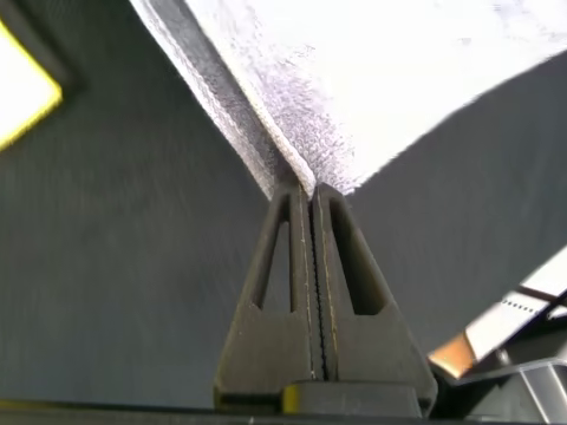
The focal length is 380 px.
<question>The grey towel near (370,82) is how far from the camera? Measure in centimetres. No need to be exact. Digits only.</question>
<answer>20</answer>
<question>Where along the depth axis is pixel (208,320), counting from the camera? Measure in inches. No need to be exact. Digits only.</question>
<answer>8</answer>
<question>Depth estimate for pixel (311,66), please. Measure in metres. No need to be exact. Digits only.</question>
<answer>0.19</answer>
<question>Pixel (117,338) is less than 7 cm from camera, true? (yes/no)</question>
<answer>No.</answer>
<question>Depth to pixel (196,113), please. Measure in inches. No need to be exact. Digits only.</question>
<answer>7</answer>
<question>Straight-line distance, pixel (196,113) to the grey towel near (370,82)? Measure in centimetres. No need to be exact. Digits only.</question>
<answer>9</answer>
